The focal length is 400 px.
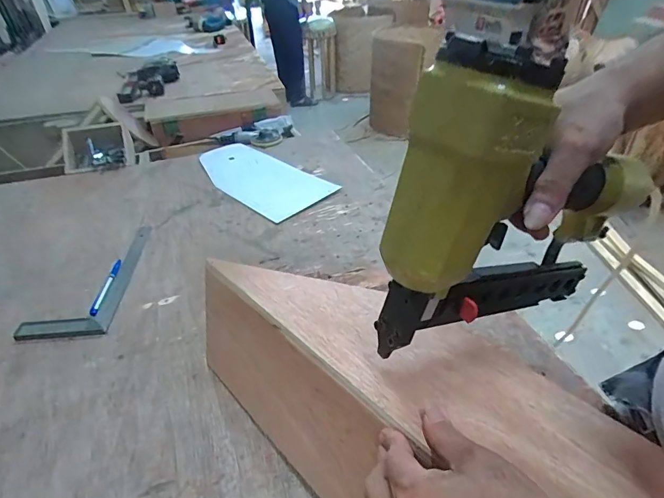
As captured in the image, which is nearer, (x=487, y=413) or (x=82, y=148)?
(x=487, y=413)

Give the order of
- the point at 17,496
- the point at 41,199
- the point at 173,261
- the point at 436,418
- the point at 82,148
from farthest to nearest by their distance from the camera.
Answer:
the point at 82,148
the point at 41,199
the point at 173,261
the point at 17,496
the point at 436,418

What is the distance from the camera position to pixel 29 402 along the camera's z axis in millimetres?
516

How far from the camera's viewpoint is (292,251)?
2.505 feet

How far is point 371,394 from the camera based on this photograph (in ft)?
1.08

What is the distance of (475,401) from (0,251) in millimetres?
863

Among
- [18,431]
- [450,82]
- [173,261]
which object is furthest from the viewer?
[173,261]

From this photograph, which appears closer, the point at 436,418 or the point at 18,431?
the point at 436,418

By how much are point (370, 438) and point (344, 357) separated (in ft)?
0.24

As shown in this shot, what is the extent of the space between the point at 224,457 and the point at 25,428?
0.850ft

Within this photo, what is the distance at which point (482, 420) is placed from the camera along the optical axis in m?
0.32

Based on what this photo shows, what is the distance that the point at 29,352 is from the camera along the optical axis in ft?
1.90

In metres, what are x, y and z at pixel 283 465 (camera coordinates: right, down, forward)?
(-0.056, 0.249, 0.453)

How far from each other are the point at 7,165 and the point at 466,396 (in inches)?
56.24

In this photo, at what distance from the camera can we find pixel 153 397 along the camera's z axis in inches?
20.47

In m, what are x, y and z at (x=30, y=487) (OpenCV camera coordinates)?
(-0.339, 0.268, 0.436)

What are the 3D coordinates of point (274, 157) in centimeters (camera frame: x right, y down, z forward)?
(-15.4, -24.2, 108.0)

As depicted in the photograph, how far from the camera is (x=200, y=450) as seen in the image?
470mm

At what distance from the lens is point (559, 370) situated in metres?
0.55

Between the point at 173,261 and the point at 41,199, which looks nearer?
the point at 173,261

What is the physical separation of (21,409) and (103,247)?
346 mm

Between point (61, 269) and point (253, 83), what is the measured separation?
1.09m

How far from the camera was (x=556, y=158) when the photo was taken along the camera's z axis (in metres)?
0.29
